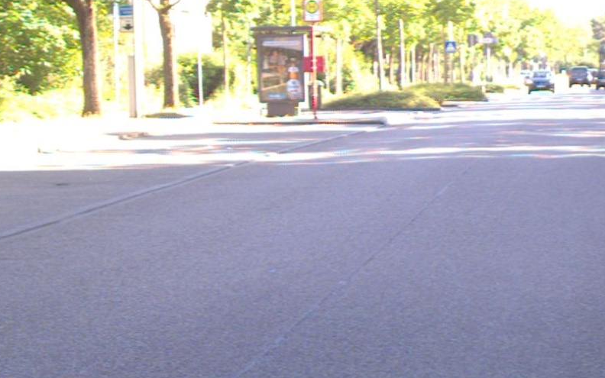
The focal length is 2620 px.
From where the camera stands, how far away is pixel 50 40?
253 ft

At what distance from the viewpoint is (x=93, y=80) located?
77.8m

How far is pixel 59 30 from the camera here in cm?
7323

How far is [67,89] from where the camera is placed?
7537cm

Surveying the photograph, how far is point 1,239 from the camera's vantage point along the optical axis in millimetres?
23223
